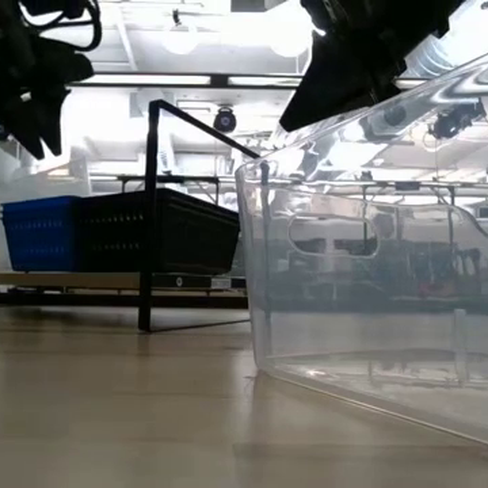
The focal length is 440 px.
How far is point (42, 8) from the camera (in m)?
0.510
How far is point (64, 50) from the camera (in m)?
0.549
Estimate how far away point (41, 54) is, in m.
0.517
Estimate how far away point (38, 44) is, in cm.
51.5
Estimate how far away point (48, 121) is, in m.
0.522
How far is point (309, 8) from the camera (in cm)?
40.8
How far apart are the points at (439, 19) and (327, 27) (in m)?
0.105
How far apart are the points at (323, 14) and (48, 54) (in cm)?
31.5
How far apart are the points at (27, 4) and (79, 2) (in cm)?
5.9
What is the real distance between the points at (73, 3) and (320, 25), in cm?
29.5
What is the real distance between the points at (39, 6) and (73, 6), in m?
0.044
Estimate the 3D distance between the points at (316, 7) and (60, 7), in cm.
30.4
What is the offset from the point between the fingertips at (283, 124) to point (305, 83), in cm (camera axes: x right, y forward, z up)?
1.5, -2.0, 3.0
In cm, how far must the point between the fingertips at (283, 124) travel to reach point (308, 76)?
4.4
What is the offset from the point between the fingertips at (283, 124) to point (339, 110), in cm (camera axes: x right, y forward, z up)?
4.6, -1.3, 0.8
